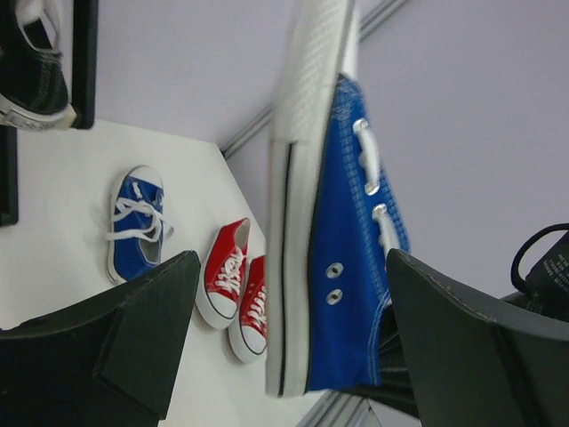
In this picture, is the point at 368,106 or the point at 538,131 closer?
the point at 538,131

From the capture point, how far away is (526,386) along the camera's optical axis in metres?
0.060

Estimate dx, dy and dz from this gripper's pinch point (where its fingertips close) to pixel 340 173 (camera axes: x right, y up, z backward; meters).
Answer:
(0.024, 0.039, -0.020)

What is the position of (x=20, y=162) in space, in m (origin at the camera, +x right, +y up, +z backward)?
(-0.404, 0.078, -0.517)

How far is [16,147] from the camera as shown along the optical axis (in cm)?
43.5

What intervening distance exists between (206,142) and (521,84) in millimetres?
755

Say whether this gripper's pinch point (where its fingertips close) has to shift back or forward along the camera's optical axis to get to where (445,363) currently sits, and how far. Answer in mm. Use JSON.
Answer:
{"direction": "back", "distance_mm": 58}

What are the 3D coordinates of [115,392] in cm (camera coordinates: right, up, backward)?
(-4.1, -4.2, -8.1)

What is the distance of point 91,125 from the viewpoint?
362mm

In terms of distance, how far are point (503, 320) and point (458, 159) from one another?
0.773 meters

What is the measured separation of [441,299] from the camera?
0.093 metres

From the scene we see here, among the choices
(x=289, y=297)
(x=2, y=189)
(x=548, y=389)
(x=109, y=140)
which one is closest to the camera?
(x=548, y=389)

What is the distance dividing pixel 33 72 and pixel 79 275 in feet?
1.081

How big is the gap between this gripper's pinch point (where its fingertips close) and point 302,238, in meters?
0.034

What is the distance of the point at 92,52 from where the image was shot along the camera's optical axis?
34.5cm

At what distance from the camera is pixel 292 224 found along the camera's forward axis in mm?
179

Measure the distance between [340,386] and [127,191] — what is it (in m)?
0.511

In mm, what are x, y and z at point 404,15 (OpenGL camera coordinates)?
(268, 462, -801)

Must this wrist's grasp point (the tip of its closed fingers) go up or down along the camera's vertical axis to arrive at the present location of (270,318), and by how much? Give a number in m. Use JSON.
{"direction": "down", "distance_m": 0.043}

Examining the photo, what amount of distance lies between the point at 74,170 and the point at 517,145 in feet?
2.782

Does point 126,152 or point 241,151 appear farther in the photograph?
point 241,151

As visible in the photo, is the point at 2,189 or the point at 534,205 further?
the point at 534,205

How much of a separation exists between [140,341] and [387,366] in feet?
0.586

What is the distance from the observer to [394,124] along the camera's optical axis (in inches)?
32.29

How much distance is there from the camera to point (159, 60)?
25.24 inches

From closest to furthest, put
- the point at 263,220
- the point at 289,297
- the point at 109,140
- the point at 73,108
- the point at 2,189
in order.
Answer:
the point at 289,297
the point at 73,108
the point at 2,189
the point at 109,140
the point at 263,220

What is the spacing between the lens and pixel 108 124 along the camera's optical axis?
2.307 ft
